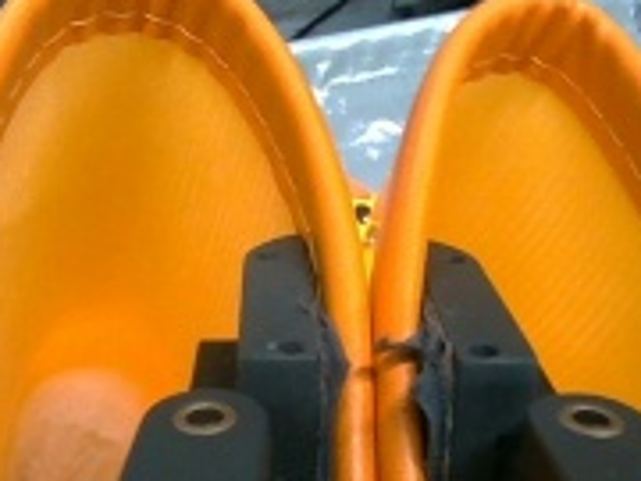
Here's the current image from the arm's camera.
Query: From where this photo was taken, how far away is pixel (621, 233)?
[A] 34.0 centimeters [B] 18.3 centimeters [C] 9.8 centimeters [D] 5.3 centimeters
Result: [B]
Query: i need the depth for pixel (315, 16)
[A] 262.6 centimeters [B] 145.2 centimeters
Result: [B]
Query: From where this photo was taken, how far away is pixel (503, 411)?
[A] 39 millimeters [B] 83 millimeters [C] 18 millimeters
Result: [B]
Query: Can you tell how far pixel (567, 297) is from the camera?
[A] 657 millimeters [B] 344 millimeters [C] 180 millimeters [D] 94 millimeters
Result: [C]
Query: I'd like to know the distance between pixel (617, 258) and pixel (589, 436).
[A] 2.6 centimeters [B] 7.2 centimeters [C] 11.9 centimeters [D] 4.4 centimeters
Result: [C]
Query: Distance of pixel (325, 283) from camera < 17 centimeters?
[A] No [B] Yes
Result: [B]
